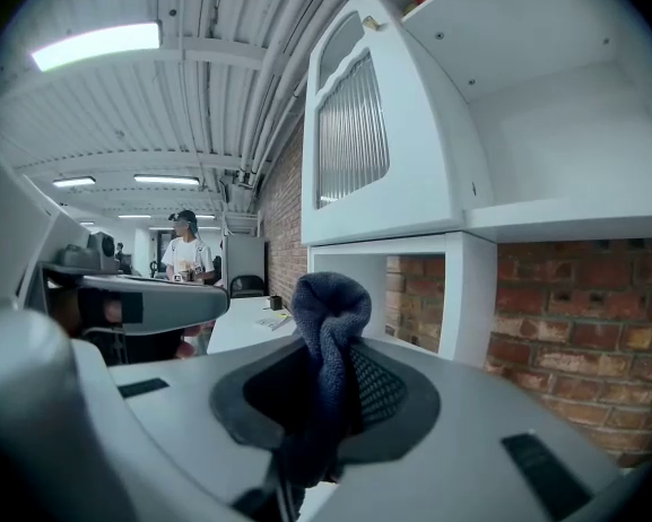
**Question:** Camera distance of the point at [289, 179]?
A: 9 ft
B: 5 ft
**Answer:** B

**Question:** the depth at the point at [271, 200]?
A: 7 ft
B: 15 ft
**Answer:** A

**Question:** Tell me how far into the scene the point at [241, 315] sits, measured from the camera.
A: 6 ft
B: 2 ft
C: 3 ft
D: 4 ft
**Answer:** D

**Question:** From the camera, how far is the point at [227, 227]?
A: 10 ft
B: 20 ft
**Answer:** A

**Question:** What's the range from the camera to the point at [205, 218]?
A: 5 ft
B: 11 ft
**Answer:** B

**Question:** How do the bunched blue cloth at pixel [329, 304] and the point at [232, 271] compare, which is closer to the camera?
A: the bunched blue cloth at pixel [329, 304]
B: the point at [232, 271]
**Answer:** A

